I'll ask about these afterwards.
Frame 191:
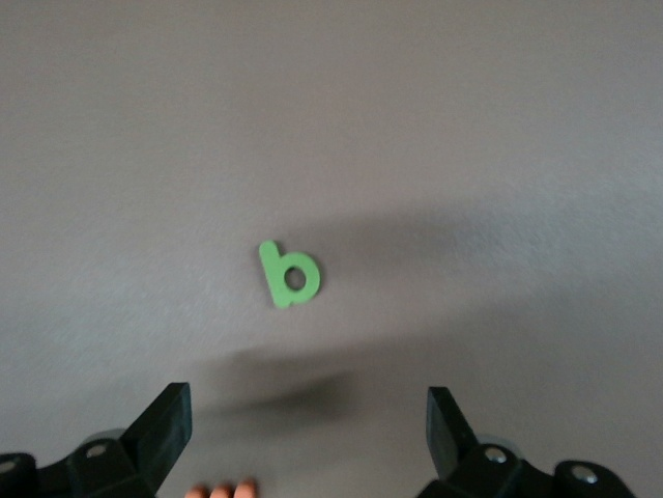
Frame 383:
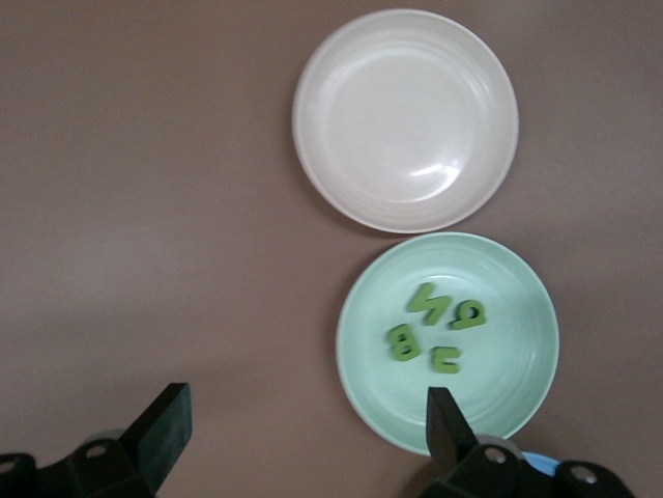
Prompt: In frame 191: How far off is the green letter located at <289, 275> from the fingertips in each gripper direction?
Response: It needs 1.2 centimetres left, 4.8 centimetres up and 4.1 centimetres forward.

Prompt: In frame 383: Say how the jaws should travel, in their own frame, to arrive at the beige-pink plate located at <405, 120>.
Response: To get to the beige-pink plate located at <405, 120>: 7.6 centimetres right, 16.6 centimetres up and 22.3 centimetres forward.

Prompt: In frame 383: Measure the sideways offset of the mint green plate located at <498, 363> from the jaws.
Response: I'd say 16.2 centimetres right.

